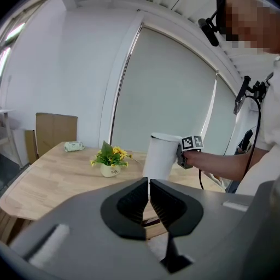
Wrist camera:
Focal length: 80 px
**Question:** Tell me the distance between the camera and the kettle at (159, 155). [m] Roughly is fine.
**Answer:** 0.34 m

**Question:** Which is closer to where the photo was taken from, the point at (157, 99) or the point at (185, 119)?
**Answer:** the point at (157, 99)

**Question:** Depth of the point at (169, 99) from the viewer? [m] Roughly is fine.
**Answer:** 1.07 m

**Question:** Estimate the distance from the camera to the point at (145, 147). [m] Roughly is fine.
**Answer:** 1.21 m

**Question:** Find the depth of the point at (137, 136). [m] Roughly is fine.
**Answer:** 1.13 m

